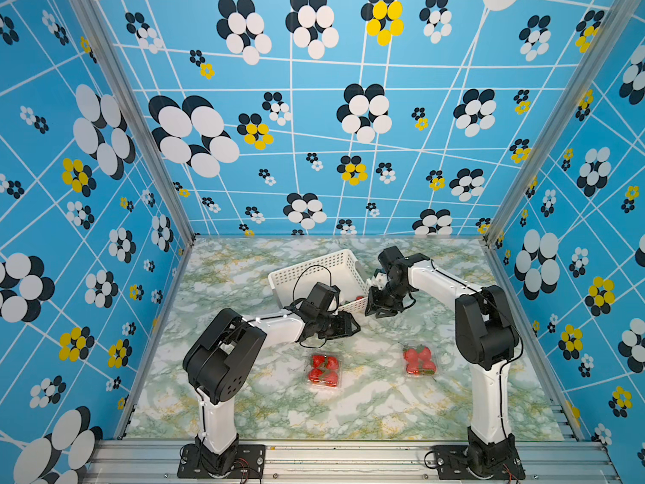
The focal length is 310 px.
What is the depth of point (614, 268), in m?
0.74
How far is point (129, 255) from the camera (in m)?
0.90
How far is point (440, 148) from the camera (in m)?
0.99
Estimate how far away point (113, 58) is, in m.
0.78
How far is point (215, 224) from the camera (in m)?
1.23
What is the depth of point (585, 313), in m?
0.82
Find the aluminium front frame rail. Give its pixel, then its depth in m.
(304, 476), 0.744 m
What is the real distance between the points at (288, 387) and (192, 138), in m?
0.78
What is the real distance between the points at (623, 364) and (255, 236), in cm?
114.5
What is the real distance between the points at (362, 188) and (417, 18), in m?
0.49
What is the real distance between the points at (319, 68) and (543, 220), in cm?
81.0
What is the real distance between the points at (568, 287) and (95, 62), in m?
1.35
